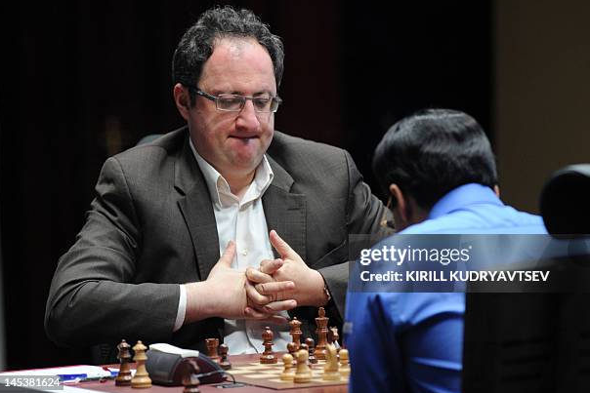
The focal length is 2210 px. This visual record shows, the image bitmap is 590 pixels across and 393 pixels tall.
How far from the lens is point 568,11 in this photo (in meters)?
11.5

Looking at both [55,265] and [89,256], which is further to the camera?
[55,265]

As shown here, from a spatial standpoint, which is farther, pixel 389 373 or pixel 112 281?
pixel 112 281

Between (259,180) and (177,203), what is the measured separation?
369 millimetres

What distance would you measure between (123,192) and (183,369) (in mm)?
1898

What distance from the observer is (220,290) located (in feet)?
19.3

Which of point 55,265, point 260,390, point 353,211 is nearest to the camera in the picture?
point 260,390

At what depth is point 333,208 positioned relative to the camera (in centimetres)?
679

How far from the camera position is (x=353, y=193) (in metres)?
6.99

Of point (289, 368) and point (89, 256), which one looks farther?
point (89, 256)

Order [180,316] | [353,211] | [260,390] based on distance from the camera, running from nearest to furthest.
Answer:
[260,390]
[180,316]
[353,211]

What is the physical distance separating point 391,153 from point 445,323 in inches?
22.1

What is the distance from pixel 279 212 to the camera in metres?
6.65

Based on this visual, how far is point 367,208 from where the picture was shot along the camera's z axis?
700 centimetres

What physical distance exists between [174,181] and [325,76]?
5.77 m

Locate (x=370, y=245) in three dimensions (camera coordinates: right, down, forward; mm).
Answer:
(132, 85, 3861)

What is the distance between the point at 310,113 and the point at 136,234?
5877 millimetres

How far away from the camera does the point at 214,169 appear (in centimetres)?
659

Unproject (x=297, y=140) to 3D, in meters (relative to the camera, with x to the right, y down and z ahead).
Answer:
(0.01, -0.18, 7.12)

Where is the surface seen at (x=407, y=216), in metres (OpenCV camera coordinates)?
(0.21, 0.04, 4.14)

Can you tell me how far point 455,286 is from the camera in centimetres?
372

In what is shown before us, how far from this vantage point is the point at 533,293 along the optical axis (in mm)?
3389

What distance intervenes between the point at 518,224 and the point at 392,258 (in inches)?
10.1
